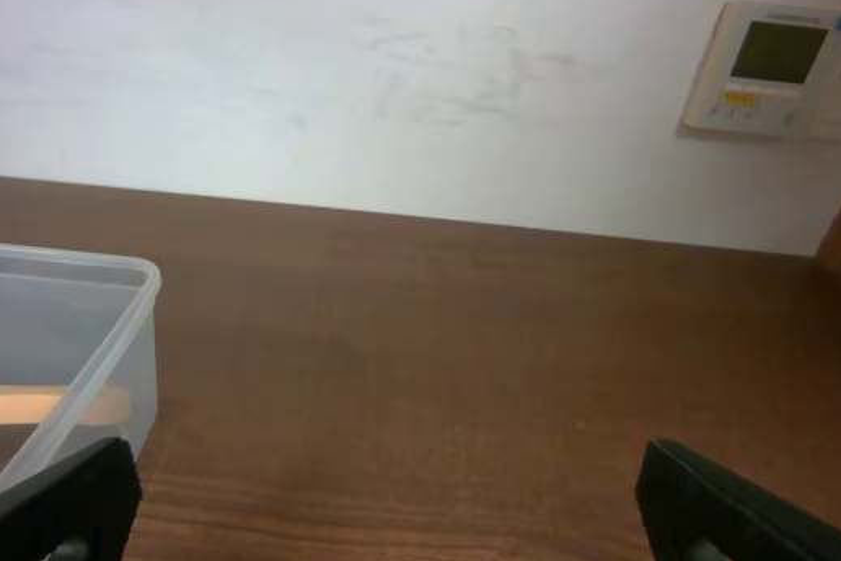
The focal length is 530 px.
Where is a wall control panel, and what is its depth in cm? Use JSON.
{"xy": [781, 69], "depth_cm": 53.7}
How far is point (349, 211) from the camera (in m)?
0.629
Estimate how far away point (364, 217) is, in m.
0.614
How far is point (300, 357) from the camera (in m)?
0.388
